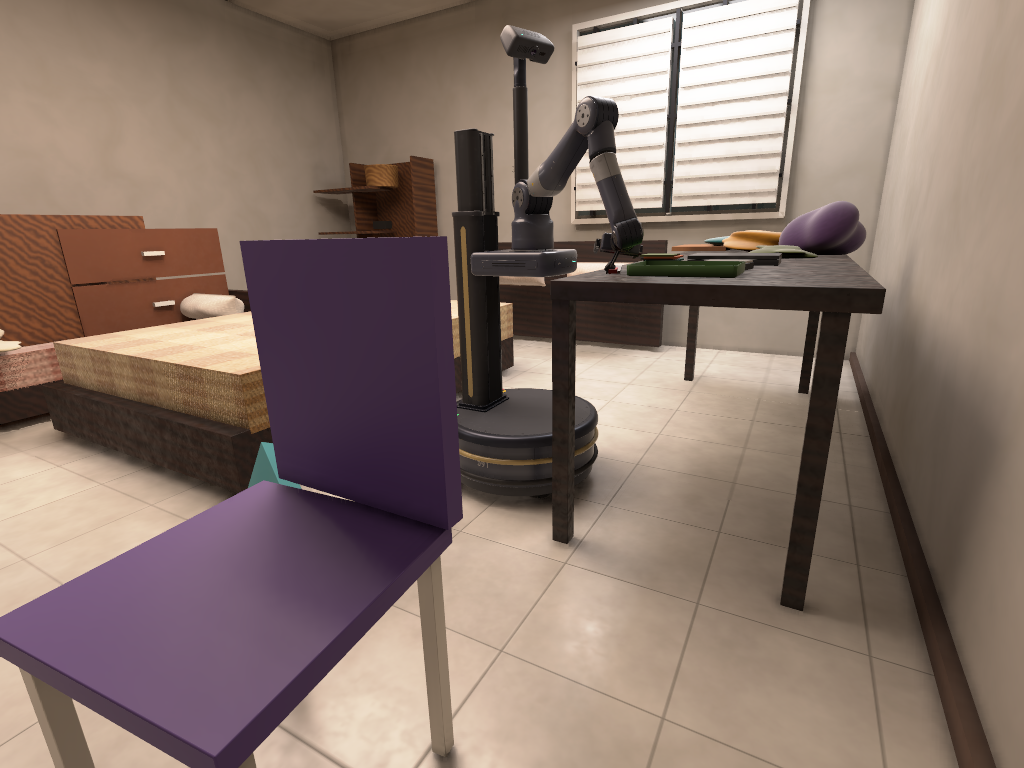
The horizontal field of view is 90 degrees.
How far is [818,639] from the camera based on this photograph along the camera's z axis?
1173mm

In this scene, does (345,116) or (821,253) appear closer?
(821,253)

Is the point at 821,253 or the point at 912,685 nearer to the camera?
the point at 912,685

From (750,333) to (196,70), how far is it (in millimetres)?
4629

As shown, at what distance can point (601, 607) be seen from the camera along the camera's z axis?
4.227ft

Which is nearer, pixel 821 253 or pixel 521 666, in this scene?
pixel 521 666

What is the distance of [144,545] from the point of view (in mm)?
793

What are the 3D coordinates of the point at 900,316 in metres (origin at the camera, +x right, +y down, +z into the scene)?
(1.595, -0.277, 2.122)

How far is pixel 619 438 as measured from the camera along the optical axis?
2326 millimetres

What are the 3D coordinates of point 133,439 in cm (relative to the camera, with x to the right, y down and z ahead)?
(-154.9, 22.7, 211.5)

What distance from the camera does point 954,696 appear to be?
0.96 metres

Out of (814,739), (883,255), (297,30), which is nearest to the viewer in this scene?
(814,739)

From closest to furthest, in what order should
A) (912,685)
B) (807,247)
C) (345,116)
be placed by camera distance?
(912,685), (807,247), (345,116)

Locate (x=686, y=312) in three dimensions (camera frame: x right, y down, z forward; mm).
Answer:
(1350, -553, 3996)

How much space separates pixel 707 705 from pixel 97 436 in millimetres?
2577

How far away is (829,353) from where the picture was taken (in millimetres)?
1089

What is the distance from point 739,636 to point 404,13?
5109mm

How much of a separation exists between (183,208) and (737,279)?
424.7cm

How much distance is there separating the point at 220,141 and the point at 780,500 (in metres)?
4.68

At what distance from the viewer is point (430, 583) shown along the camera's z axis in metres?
0.82

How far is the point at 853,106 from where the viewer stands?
3.19m

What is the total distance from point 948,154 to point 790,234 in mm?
560

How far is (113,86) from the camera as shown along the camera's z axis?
349.4 centimetres
